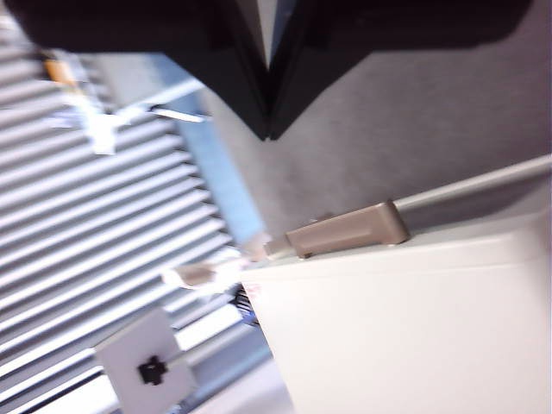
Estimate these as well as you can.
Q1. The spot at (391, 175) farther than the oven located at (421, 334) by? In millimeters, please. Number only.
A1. 250

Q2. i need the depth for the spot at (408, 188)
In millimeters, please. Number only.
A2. 467

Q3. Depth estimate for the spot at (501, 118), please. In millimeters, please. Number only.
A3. 347

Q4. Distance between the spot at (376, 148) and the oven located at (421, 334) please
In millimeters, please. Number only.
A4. 296

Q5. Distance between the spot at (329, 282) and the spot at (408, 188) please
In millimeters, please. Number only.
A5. 221

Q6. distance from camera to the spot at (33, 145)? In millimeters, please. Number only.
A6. 2568

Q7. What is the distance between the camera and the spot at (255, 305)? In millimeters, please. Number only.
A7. 458

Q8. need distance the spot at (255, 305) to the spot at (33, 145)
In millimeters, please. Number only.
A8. 2654

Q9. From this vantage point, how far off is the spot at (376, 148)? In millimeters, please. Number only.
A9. 484

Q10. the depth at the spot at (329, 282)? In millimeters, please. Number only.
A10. 299

